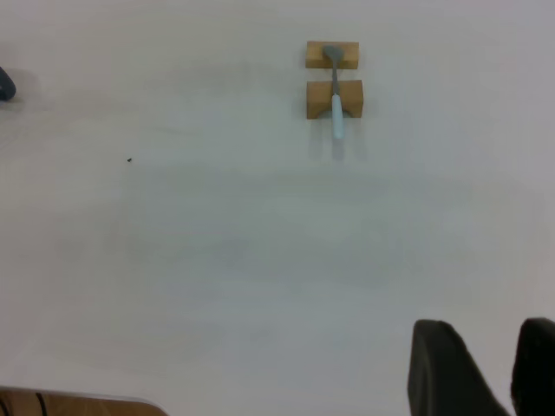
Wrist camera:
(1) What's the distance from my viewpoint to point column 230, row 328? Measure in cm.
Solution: About 48.0 cm.
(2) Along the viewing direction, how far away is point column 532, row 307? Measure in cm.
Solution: About 48.8 cm.
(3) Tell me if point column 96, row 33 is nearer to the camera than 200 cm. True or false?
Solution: True.
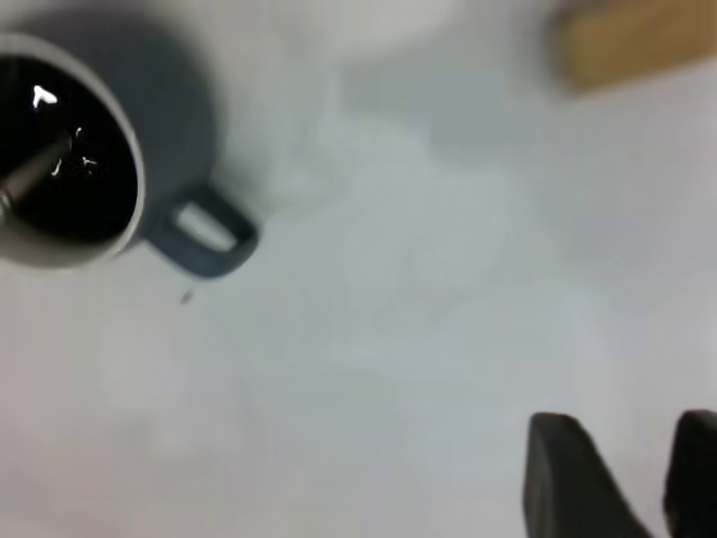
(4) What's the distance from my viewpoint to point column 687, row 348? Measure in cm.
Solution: About 37.2 cm.
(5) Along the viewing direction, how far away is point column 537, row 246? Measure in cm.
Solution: About 35.1 cm.
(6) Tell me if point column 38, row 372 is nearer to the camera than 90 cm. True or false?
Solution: True.
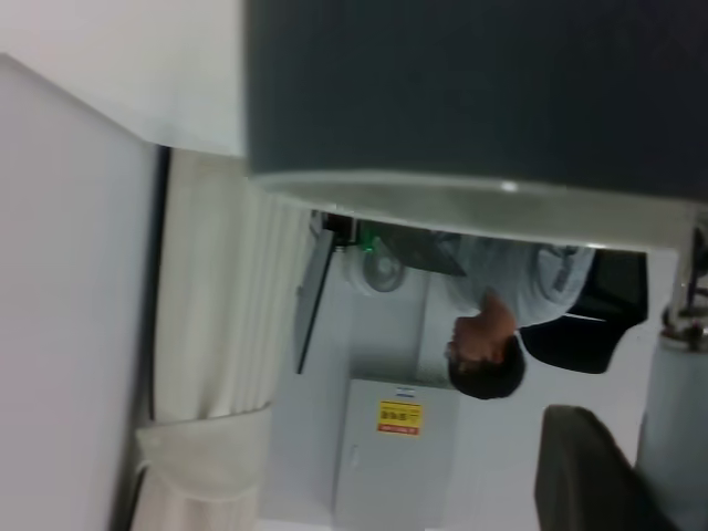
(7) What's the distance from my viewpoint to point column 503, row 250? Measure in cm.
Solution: About 176.9 cm.
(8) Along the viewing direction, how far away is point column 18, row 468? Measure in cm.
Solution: About 51.9 cm.
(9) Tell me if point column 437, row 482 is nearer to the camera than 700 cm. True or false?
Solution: True.
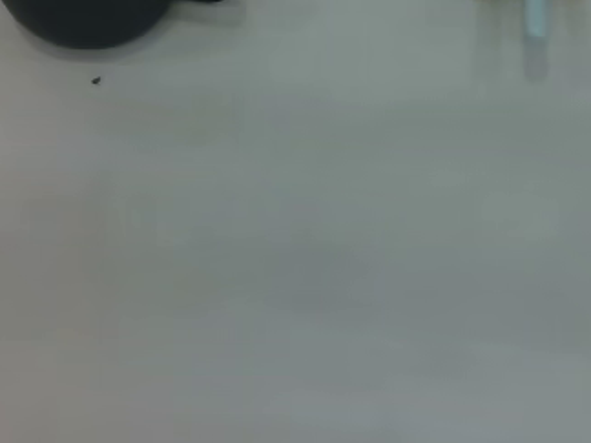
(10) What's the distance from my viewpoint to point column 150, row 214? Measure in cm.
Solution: About 54.2 cm.
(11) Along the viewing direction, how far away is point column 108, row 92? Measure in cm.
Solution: About 57.7 cm.
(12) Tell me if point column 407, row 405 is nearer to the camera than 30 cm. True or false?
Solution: False.
